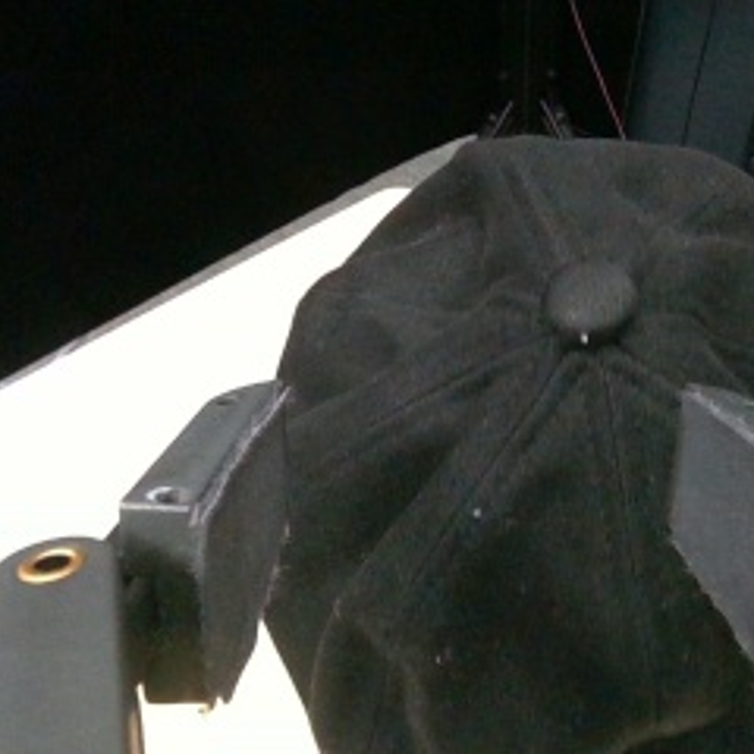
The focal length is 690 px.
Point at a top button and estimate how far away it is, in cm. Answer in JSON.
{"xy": [592, 296], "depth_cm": 15.2}
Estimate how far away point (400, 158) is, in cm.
158.0
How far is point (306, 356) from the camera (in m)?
0.223
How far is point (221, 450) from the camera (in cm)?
8.0
